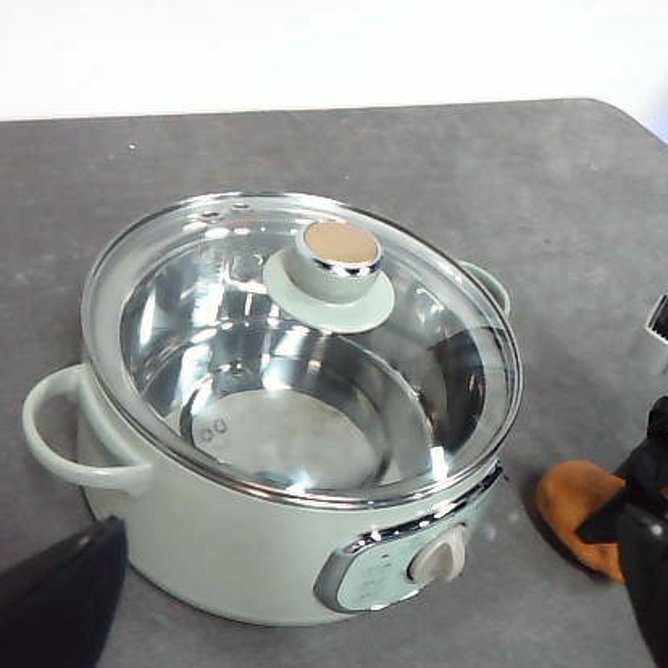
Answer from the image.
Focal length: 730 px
<question>For a grab at the centre of this view, which way should the robot correct to get the lid, left or right?</question>
<answer>Left.</answer>
<question>Which side should I shove the lid from, right or left, so it slides out of the frame across the more distant side edge?</question>
<answer>Left.</answer>
<question>Would the pot at (218, 541) be left of centre in a horizontally flipped copy of this image?</question>
<answer>No.</answer>
<question>Of the two sideways gaps around the pot at (218, 541), is the gap to the left border the smaller one?</question>
<answer>Yes.</answer>
